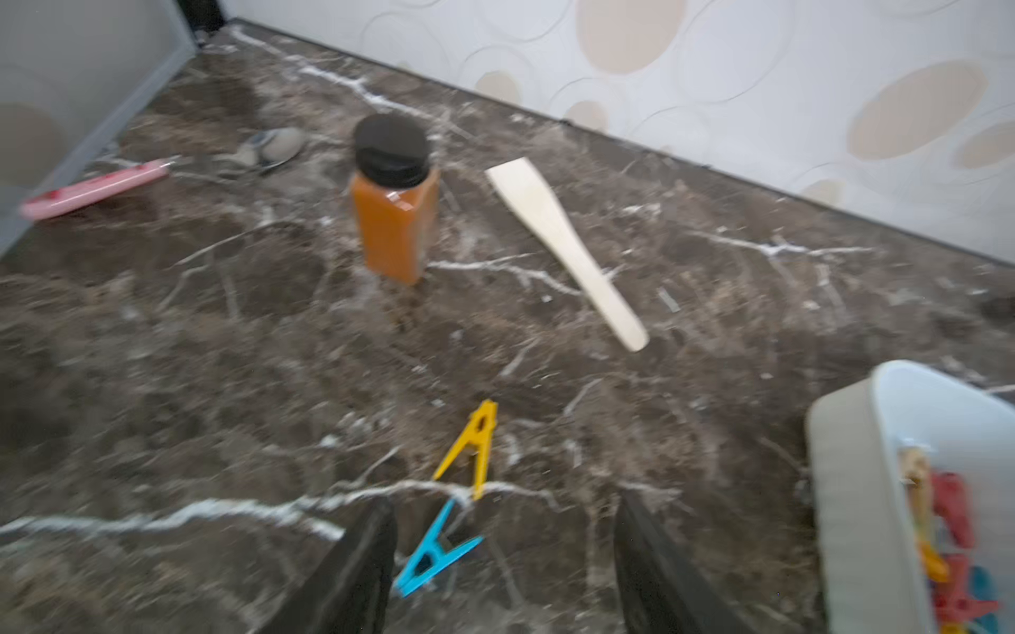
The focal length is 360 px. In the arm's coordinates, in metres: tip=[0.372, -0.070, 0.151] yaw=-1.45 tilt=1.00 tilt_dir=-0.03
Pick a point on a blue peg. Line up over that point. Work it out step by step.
Blue peg: pixel (435, 553)
Where the gripper would land: (451, 524)
Error right in the picture ≈ -0.010 m
Error up in the picture ≈ -0.014 m
Picture right, in the arm's axes = (cos(yaw), sin(yaw)) = (cos(-1.45), sin(-1.45)) = (0.121, -0.993)
Picture up, in the arm's axes = (-sin(yaw), cos(yaw)) = (0.993, 0.121)
Move = error right × picture right + error up × picture up = -0.010 × (0.121, -0.993) + (-0.014) × (0.993, 0.121) = (-0.015, 0.008) m
New position = tip + move = (0.372, -0.070) + (-0.015, 0.008) = (0.357, -0.062) m
Length of the move = √((-0.015)² + 0.008²) = 0.017 m
Lined up already (within 0.02 m)? 0.017 < 0.02, so yes
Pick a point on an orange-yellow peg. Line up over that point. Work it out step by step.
Orange-yellow peg: pixel (485, 436)
Where the gripper would land: (451, 524)
Error right in the picture ≈ 0.018 m
Error up in the picture ≈ 0.048 m
Picture right, in the arm's axes = (cos(yaw), sin(yaw)) = (cos(-1.45), sin(-1.45)) = (0.121, -0.993)
Picture up, in the arm's axes = (-sin(yaw), cos(yaw)) = (0.993, 0.121)
Move = error right × picture right + error up × picture up = 0.018 × (0.121, -0.993) + 0.048 × (0.993, 0.121) = (0.050, -0.012) m
New position = tip + move = (0.372, -0.070) + (0.050, -0.012) = (0.422, -0.082) m
Length of the move = √(0.050² + (-0.012)²) = 0.051 m
Lined up already (within 0.02 m)? 0.051 ≥ 0.02, so no
